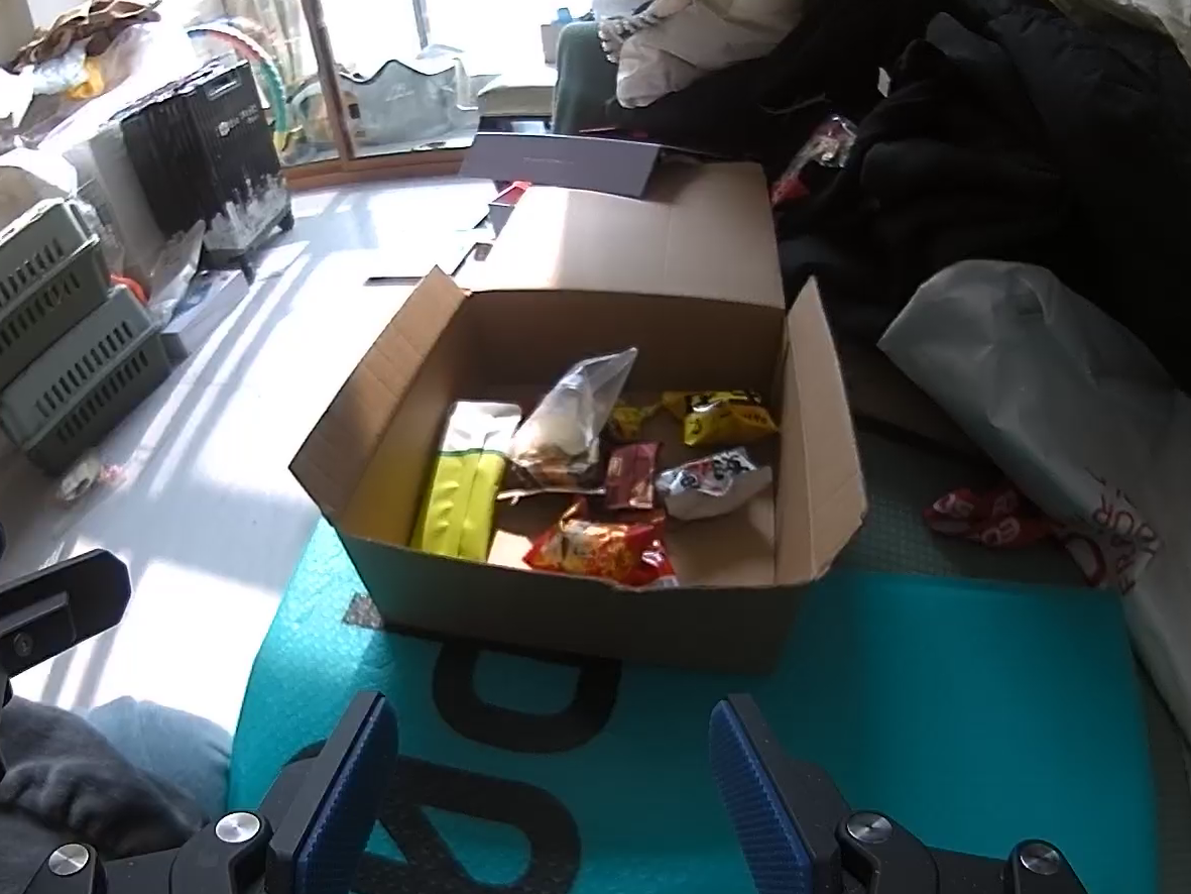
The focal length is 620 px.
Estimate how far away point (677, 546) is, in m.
0.37
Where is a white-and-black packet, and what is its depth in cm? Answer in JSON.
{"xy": [709, 482], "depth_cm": 36.9}
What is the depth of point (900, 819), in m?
0.26
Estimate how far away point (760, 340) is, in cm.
40.8
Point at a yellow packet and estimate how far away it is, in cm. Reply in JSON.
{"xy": [719, 422], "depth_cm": 39.3}
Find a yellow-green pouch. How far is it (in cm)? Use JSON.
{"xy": [457, 508], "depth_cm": 38.7}
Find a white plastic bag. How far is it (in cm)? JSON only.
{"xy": [1072, 457], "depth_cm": 30.1}
